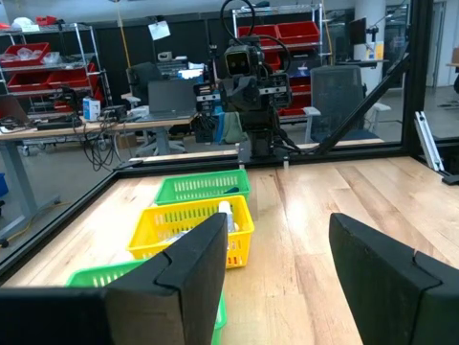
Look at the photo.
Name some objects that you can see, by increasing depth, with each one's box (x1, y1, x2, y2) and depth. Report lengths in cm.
1. green plastic basket: [66, 260, 227, 345]; 32.4 cm
2. yellow plastic basket: [127, 196, 254, 268]; 45.9 cm
3. green plastic basket: [154, 170, 251, 205]; 58.4 cm
4. office chair: [304, 65, 391, 143]; 279.6 cm
5. red plastic bin: [277, 21, 319, 44]; 351.1 cm
6. red plastic bin: [0, 43, 51, 68]; 369.2 cm
7. red plastic bin: [8, 72, 51, 92]; 383.0 cm
8. red plastic bin: [47, 63, 98, 88]; 392.4 cm

